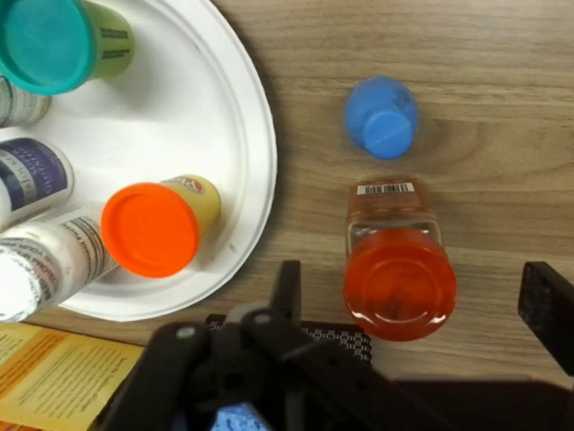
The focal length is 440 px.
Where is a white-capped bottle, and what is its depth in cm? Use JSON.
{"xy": [10, 175], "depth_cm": 23.0}
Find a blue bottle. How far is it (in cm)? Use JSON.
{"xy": [379, 111], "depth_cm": 14.6}
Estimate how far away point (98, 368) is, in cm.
28.9
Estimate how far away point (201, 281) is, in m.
0.274
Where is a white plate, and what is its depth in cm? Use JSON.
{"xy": [156, 124], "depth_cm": 26.4}
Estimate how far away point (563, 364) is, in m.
0.134
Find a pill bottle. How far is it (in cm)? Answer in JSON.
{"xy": [37, 264], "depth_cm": 20.9}
